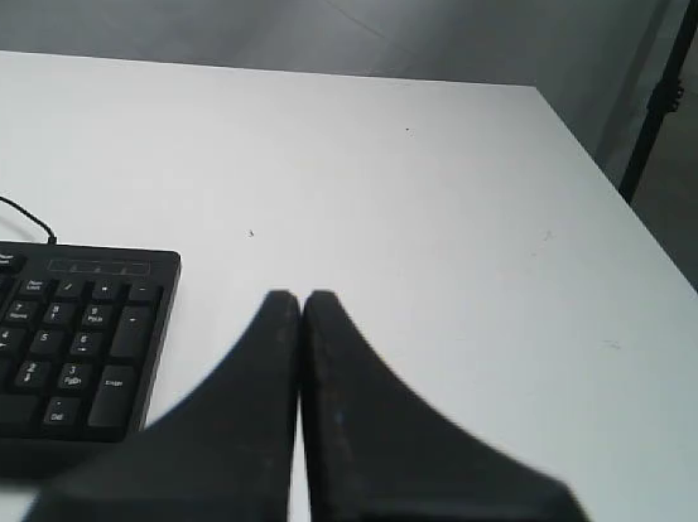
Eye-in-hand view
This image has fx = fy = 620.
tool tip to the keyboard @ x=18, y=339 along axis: 168 mm.
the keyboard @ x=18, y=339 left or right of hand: Left.
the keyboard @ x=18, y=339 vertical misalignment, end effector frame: Down: 103 mm.
